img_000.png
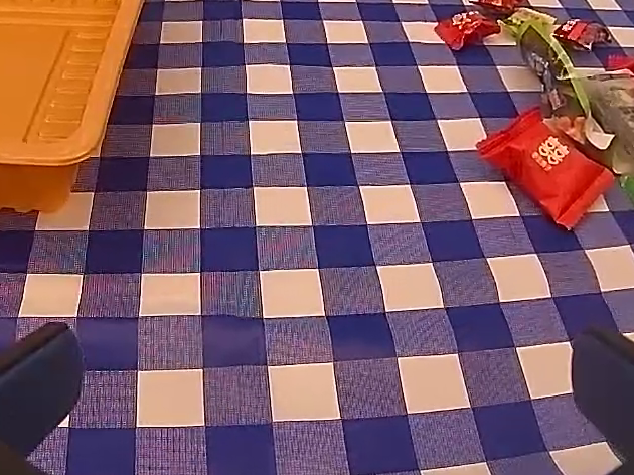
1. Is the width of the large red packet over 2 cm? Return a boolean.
True
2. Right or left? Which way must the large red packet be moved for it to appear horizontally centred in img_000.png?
Left.
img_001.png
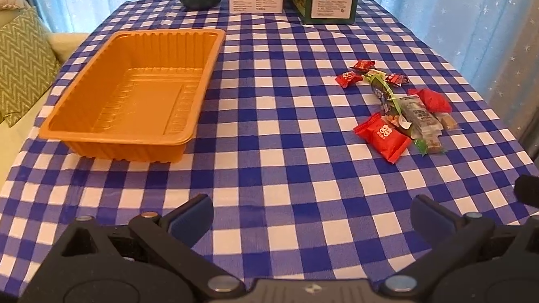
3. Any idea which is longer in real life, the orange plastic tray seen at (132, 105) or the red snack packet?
The orange plastic tray.
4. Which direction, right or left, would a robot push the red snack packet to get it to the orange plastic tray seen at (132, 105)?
Left.
